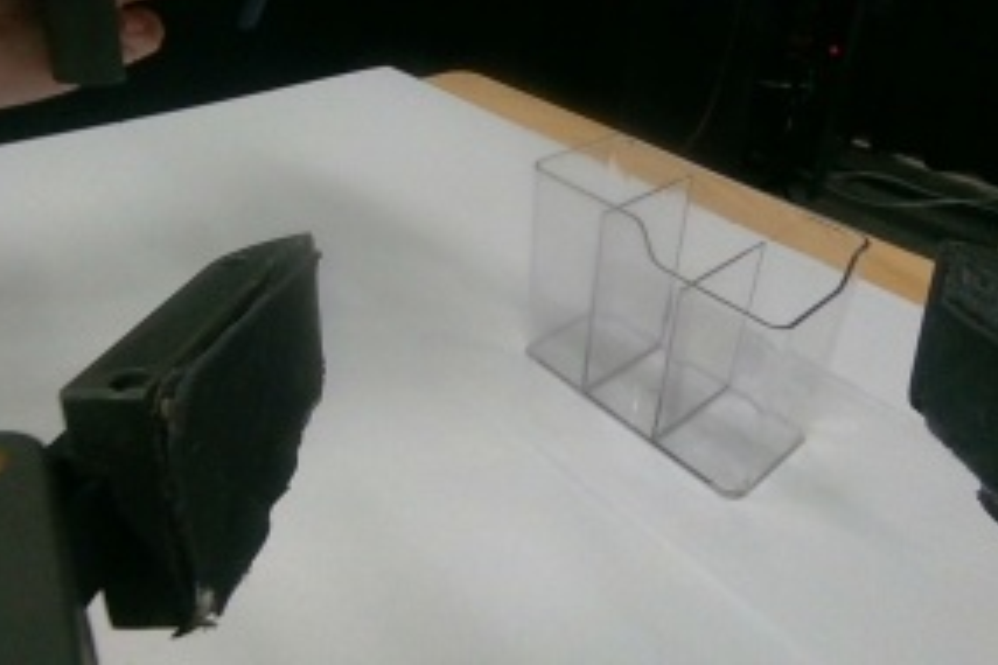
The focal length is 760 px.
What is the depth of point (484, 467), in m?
0.313
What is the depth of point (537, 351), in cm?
37.0
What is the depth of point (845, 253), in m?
0.289
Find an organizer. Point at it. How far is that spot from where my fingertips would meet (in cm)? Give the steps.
Where the fingertips would meet: at (601, 288), depth ≈ 11.2 cm
Organizer: at (684, 309), depth ≈ 28.7 cm
Forward = object depth - fingertip depth = 28.7 - 11.2 = 17.5 cm
Right of the fingertips ≈ 4.5 cm
Down from the fingertips ≈ 1.8 cm
Straight-line distance = √(forward² + right² + down²) = √(17.5² + 4.5² + 1.8²) = 18.2 cm
